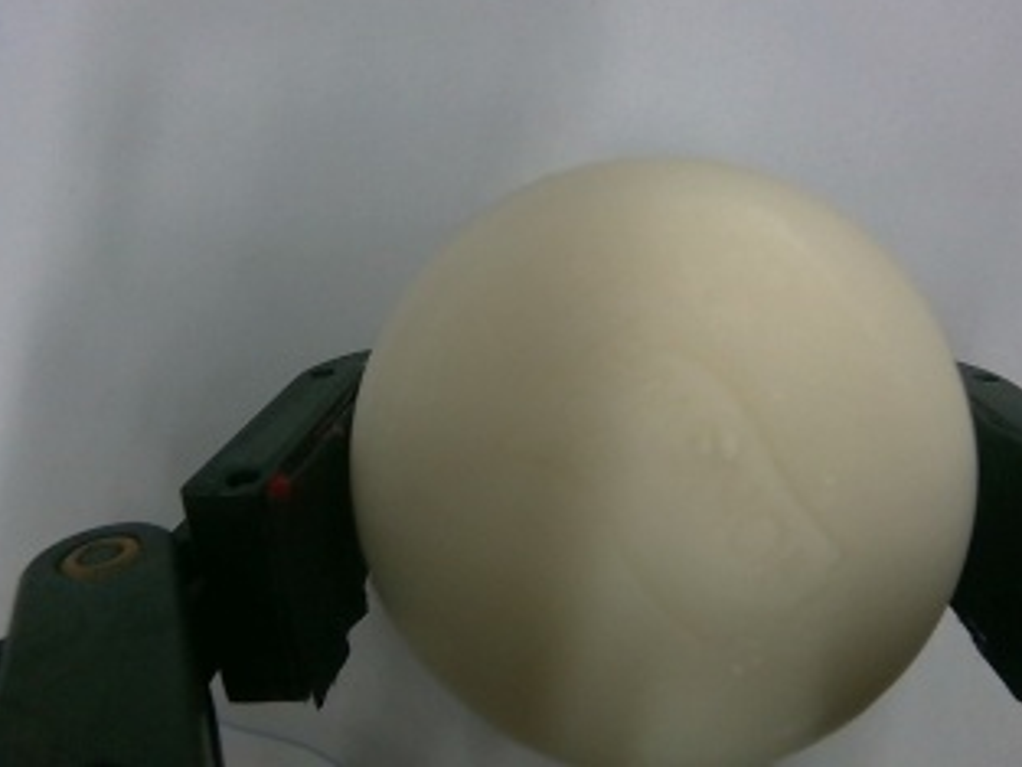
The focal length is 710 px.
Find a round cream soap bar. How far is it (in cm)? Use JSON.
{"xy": [667, 461], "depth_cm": 6.4}
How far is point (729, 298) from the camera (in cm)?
6.6
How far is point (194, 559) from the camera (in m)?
0.07
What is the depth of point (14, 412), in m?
0.11
